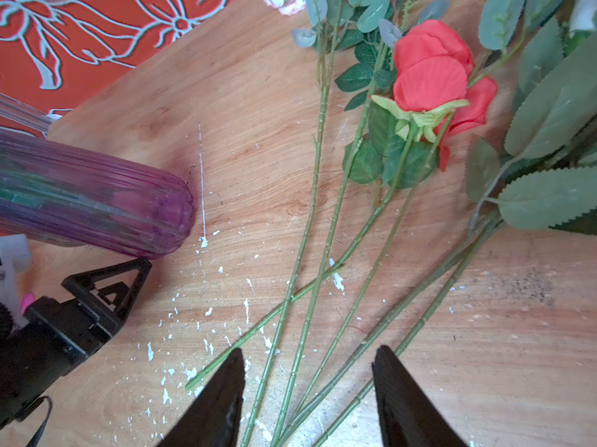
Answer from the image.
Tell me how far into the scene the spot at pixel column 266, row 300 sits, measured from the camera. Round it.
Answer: I'd say 10 inches.
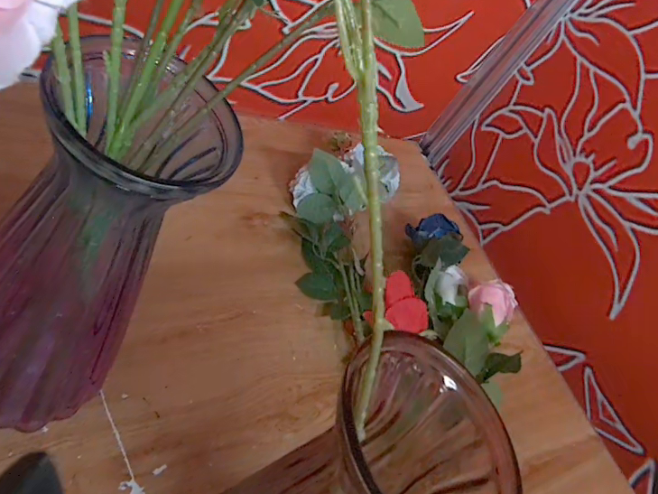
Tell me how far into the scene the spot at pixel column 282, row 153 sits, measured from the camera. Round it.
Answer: I'd say 29 inches.
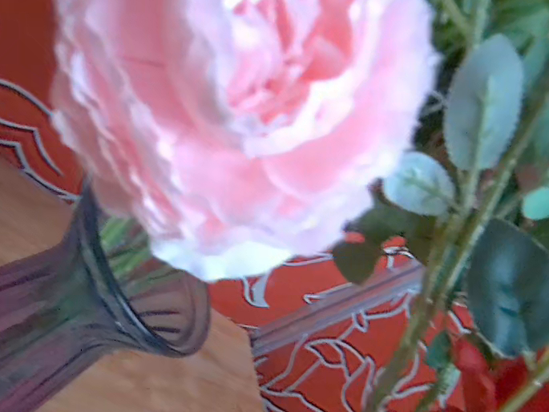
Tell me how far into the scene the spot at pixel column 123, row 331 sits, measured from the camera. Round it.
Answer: I'd say 9 inches.
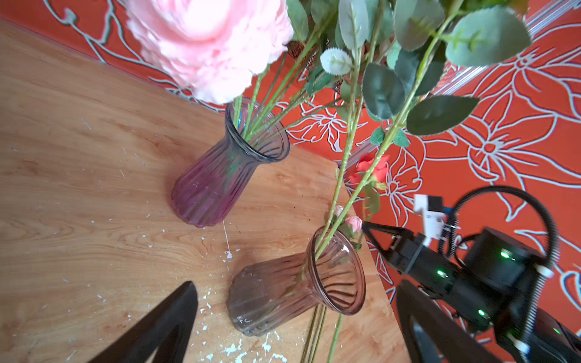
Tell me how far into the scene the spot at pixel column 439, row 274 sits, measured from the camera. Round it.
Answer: I'd say 12 inches.
